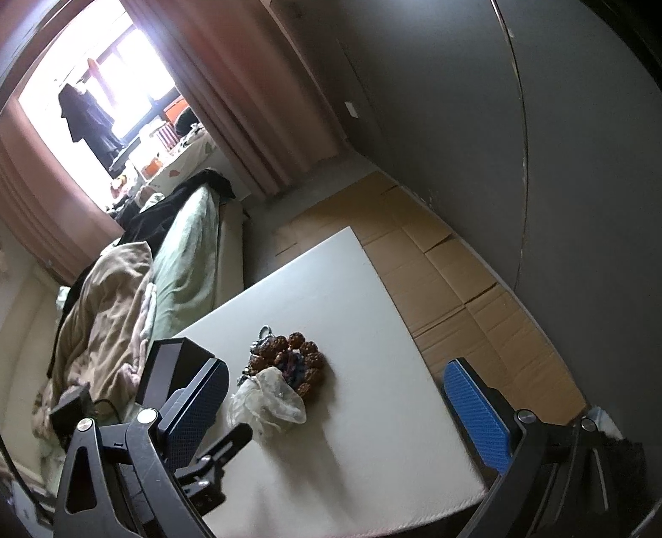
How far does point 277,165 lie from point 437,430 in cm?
161.3

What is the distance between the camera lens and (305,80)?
1.23 metres

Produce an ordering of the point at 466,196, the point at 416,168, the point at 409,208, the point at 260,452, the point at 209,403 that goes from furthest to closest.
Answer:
1. the point at 409,208
2. the point at 416,168
3. the point at 466,196
4. the point at 260,452
5. the point at 209,403

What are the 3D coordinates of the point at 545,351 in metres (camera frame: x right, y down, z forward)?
(0.542, 0.198, 0.468)

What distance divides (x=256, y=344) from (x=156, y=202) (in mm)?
1418

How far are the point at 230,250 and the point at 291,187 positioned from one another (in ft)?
2.53

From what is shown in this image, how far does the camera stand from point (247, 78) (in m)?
1.13

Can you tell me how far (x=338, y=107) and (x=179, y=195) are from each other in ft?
3.21

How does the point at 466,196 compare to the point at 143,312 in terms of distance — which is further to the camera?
the point at 466,196

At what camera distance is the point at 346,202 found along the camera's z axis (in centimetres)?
126.3

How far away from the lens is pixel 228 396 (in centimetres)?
28.6

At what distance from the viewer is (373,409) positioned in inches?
8.01

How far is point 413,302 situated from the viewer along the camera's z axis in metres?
0.75

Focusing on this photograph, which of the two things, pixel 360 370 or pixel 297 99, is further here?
pixel 297 99

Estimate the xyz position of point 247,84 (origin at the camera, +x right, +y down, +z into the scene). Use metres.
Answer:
(-0.473, -1.055, 1.158)

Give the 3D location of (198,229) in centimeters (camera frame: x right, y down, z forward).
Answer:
(-50.2, -15.4, 89.7)

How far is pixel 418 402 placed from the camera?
188 millimetres

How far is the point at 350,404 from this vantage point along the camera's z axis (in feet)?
0.71

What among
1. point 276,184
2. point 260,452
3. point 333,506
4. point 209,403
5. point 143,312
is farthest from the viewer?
point 276,184

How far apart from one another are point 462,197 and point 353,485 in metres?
0.73

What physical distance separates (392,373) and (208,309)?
25.29 inches

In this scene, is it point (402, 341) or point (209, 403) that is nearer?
point (209, 403)

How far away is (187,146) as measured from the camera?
4.645 feet
